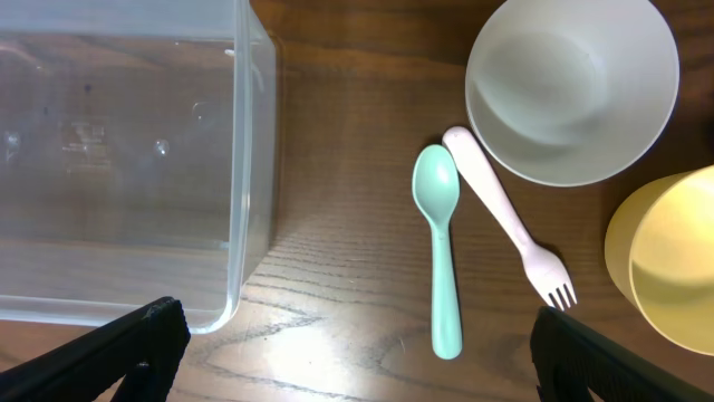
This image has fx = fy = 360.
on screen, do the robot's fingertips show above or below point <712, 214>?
below
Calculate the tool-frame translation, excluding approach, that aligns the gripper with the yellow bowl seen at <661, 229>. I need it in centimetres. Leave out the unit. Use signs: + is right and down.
[21.9, 5.5]
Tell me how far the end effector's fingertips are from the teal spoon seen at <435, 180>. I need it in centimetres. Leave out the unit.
18.2
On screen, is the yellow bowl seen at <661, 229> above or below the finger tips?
above
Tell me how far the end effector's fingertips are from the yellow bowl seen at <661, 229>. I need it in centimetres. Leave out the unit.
27.3
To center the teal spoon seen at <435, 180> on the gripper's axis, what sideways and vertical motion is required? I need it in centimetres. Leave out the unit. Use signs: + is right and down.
[5.8, 2.4]
